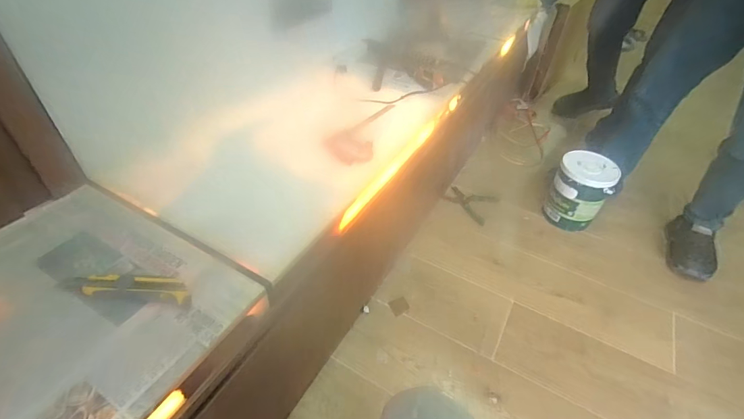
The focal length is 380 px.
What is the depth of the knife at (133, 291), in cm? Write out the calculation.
Edge pixels: (60, 282), (190, 295)
Physical size across the view: about 17.5 cm
Size in the image = sqrt((190 - 60)^2 + (295 - 282)^2) = 131 px
Depth = focal length * physical size / size in the image = 380 * 17.5 / 131 = 50.8 cm
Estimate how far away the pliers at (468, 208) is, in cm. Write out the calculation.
Edge pixels: (442, 196), (484, 221)
Physical size across the view: about 17.6 cm
Size in the image = sqrt((484 - 442)^2 + (221 - 196)^2) = 49 px
Depth = focal length * physical size / size in the image = 380 * 17.6 / 49 = 136.5 cm
